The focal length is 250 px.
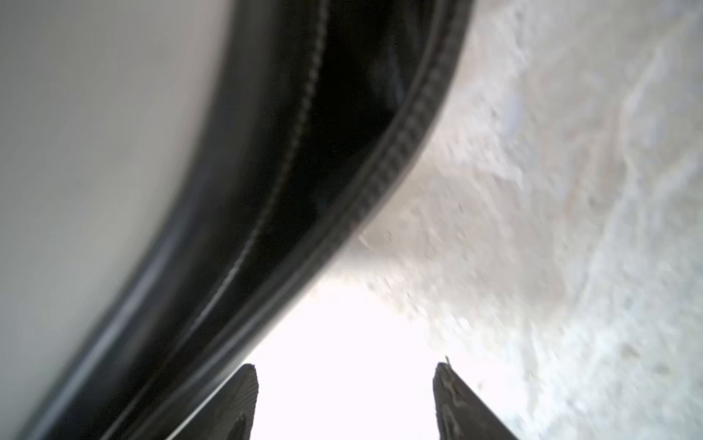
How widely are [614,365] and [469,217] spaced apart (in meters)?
0.090

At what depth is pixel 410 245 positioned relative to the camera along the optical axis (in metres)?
0.135

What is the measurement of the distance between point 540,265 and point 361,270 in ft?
0.290

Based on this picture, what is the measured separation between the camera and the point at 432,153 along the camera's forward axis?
0.423 feet

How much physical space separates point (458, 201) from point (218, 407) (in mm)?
127

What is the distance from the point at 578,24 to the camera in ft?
0.360

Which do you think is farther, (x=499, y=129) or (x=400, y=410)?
(x=400, y=410)

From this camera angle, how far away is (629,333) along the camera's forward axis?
112 millimetres

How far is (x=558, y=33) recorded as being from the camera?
11.2cm

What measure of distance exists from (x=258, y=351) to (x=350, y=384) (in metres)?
0.064

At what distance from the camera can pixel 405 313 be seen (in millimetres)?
138

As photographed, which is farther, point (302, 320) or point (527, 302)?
point (302, 320)

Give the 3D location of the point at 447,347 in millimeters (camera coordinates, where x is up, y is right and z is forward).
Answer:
(-56, 59, 133)

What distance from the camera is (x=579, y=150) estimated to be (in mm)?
113

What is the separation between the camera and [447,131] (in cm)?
12.6

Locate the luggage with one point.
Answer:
(95, 152)

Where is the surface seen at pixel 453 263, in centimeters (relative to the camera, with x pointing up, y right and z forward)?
(-1.3, 6.0, 13.0)
